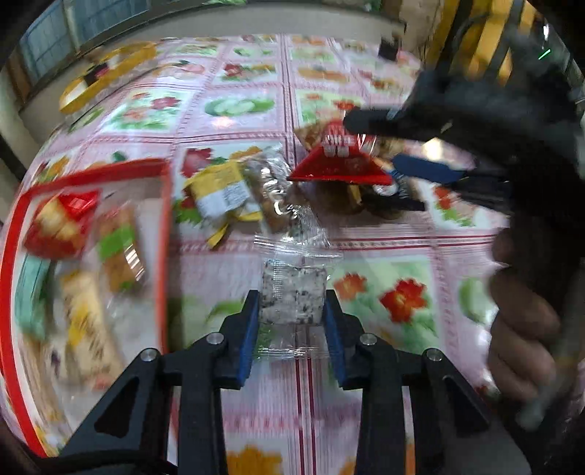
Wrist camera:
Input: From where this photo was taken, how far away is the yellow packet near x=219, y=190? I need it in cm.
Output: 16 centimeters
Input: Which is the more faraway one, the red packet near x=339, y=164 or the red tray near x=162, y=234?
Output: The red packet
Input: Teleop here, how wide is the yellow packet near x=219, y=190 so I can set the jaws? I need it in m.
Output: 0.04 meters
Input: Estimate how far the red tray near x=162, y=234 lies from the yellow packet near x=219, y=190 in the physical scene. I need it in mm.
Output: 60 millimeters
